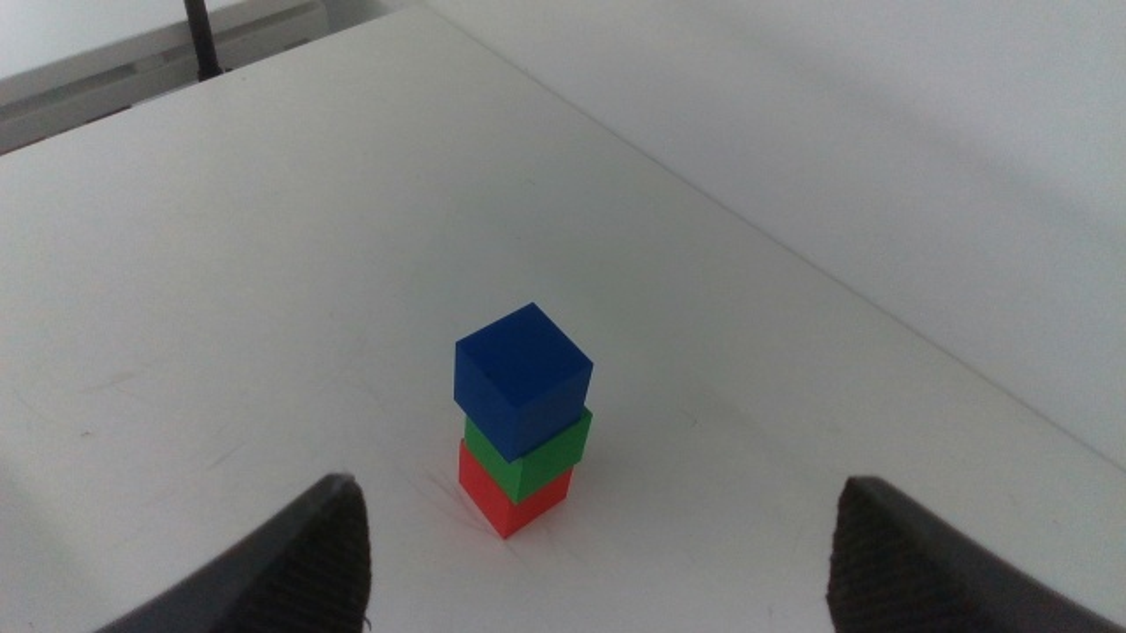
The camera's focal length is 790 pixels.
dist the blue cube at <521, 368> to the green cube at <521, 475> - 0.066 meters
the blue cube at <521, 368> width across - 0.066 meters
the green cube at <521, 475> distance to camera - 0.422 meters
